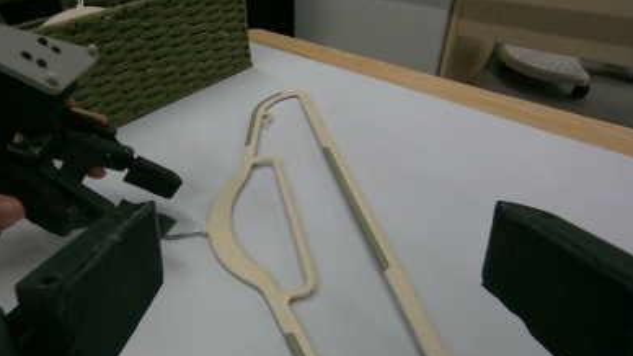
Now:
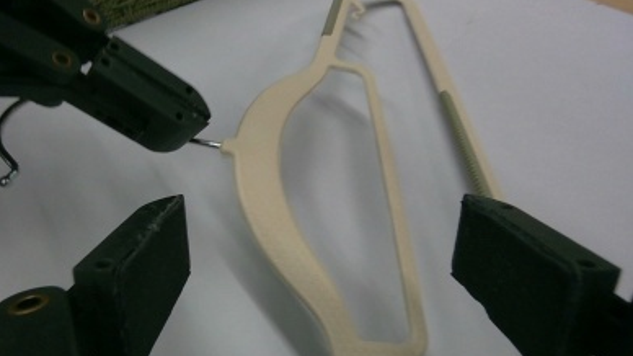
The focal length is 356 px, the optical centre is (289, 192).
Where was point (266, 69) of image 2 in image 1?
[210, 148]
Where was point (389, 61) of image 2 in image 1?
[290, 133]
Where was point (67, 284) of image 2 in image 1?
hidden
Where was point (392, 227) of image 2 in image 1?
[291, 231]
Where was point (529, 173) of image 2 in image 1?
[374, 188]
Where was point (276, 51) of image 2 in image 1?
[216, 136]
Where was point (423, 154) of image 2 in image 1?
[311, 186]
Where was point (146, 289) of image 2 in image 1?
on the gripper
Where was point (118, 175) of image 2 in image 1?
hidden
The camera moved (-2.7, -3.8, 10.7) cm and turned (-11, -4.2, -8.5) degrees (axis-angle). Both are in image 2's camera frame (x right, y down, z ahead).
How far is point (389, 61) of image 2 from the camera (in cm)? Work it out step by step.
Match in image 1: (290, 133)
Lens distortion: small
With the camera's turn undone = (290, 133) rotated by (11, 4.2, 8.5) degrees = (331, 62)
Parallax in x = 331 - 389 = -58 px
Pixels from centre = 331 - 289 = 42 px
Depth = (focal length * move right - pixels from centre * move ahead) / parallax = (356 * (-2.7) - 42 * 10.7) / (-58) = (-961.2 - 449.4) / (-58) = -1410.6 / (-58) = 24.3 cm
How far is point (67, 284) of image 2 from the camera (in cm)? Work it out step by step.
Match in image 1: hidden, so can't triangulate
Depth ≈ 15.4 cm
